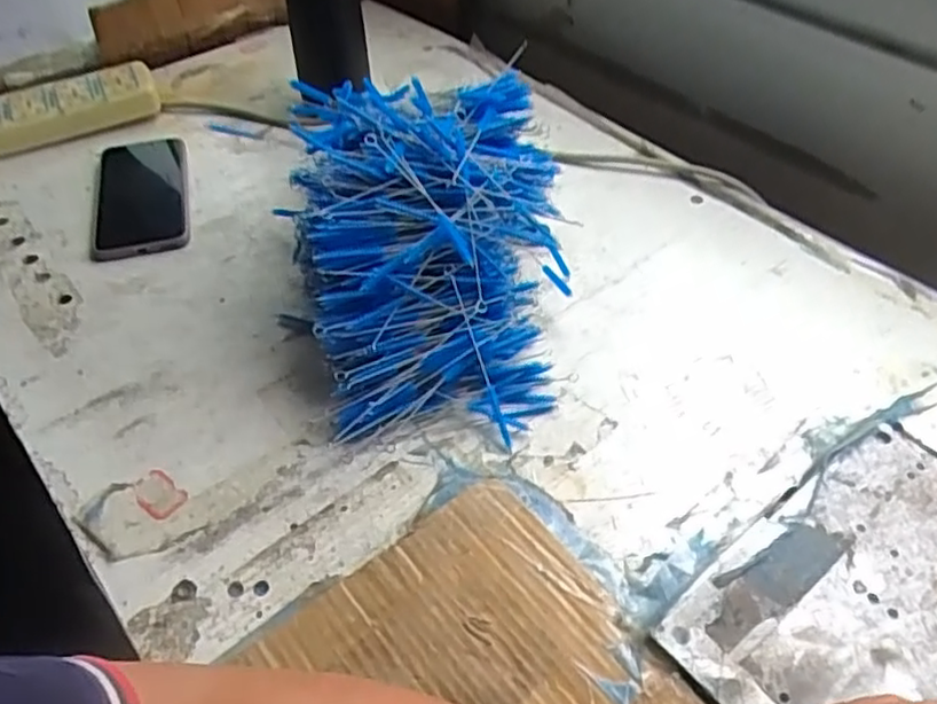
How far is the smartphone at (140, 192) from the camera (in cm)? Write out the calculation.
Edge pixels: (139, 142), (139, 255)
Actual size across the line of sight ≈ 10.0 cm
Size in the image = 255 - 142 = 113 px
Focal length ≈ 750 px
Distance from the camera = focal length · actual size / size in the image = 750 · 10.0 / 113 = 66.4 cm
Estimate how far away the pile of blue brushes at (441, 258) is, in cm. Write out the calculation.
Edge pixels: (507, 72), (507, 446)
Actual size across the line of sight ≈ 26.4 cm
Size in the image = 446 - 72 = 374 px
Distance from the camera = focal length · actual size / size in the image = 750 · 26.4 / 374 = 52.9 cm
